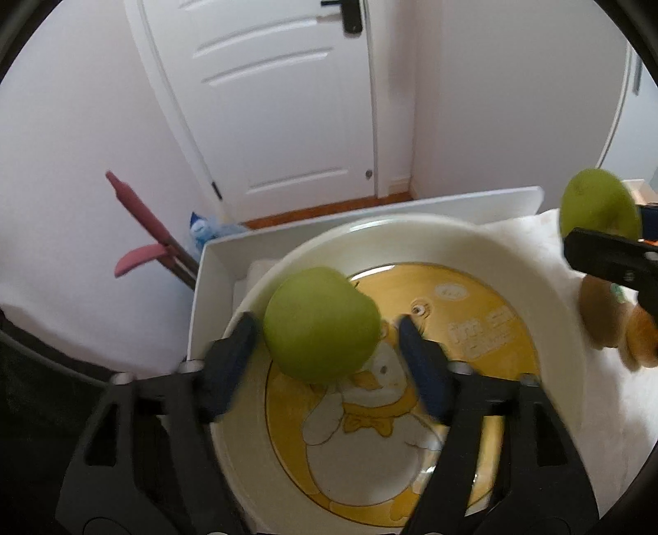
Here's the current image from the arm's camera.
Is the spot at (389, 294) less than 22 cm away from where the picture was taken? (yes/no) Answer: yes
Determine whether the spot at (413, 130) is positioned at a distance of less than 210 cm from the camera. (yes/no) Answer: yes
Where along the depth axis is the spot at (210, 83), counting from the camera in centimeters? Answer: 69.6
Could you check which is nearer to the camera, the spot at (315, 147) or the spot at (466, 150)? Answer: spot at (466, 150)
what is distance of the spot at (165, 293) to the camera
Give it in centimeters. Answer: 66.8
